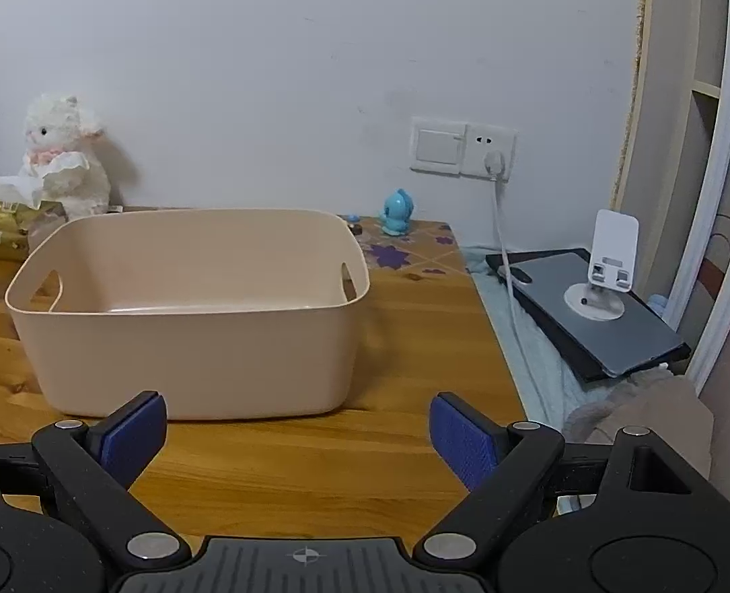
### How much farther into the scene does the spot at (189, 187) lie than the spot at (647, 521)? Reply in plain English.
0.748 metres farther.

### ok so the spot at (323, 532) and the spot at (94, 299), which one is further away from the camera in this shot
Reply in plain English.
It would be the spot at (94, 299).

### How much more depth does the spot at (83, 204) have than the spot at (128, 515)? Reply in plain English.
That's about 0.636 metres.

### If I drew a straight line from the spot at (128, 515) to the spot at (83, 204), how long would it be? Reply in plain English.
My estimate is 0.777 metres.

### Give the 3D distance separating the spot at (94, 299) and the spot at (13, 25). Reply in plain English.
Roughly 0.588 metres in a straight line.

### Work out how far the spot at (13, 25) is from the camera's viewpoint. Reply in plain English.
Its depth is about 0.624 metres.

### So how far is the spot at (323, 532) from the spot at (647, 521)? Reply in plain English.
The distance is about 0.299 metres.

